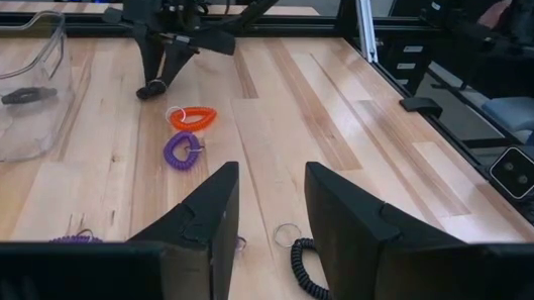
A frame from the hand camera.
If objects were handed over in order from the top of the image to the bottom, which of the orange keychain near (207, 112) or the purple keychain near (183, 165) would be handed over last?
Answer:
the purple keychain
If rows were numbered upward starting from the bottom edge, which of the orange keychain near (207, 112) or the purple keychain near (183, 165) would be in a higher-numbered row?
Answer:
the orange keychain
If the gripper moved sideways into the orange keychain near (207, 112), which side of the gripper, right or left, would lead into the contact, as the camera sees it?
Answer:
left
